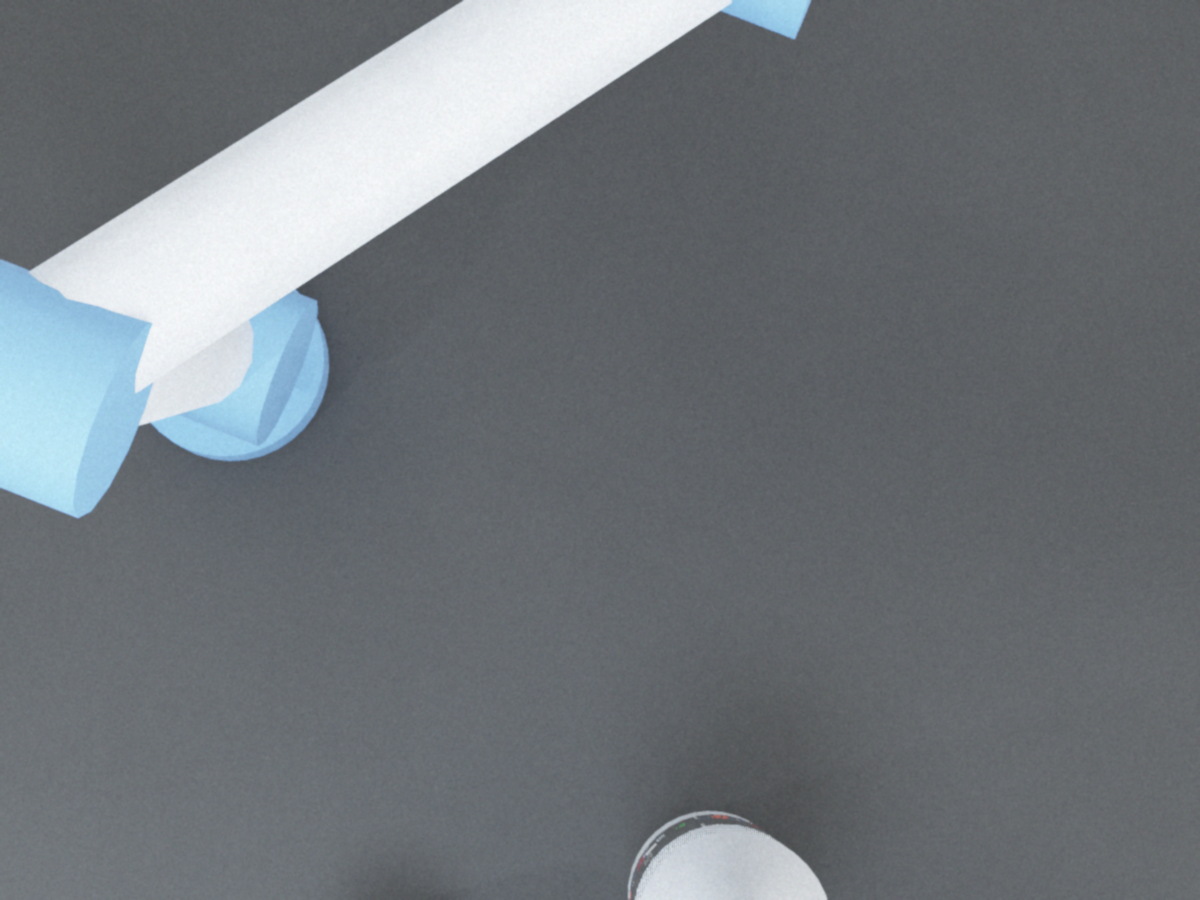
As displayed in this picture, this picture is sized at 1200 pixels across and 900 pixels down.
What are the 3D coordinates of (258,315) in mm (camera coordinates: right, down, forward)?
(-170, -67, 1292)

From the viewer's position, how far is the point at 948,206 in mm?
1428

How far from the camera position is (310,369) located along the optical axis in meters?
1.382

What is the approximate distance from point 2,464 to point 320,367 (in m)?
0.437

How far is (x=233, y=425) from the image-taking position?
130.3 cm

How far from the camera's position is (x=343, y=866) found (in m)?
1.391

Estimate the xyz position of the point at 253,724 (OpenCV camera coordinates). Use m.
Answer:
(-0.187, 0.148, 1.398)

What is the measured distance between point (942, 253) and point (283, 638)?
417 millimetres

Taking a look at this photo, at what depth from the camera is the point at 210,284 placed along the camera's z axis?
3.233 ft

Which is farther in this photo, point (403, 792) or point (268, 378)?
point (403, 792)

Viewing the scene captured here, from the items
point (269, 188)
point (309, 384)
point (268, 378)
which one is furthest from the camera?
point (309, 384)

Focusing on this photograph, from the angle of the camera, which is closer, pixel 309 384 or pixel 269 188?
pixel 269 188

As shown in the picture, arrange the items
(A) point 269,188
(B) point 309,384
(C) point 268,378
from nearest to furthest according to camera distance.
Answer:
(A) point 269,188 < (C) point 268,378 < (B) point 309,384

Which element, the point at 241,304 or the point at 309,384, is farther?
the point at 309,384

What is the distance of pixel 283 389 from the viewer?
1.331m

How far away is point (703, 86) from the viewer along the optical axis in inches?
56.44

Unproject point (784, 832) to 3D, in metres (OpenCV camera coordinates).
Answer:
(0.099, 0.205, 1.394)

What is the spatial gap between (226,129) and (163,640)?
28.3 cm

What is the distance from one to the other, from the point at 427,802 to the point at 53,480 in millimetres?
487

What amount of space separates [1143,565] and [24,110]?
2.171ft

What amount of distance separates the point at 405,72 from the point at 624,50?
0.097 m

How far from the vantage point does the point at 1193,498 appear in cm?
141.2

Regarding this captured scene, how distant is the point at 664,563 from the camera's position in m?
1.408
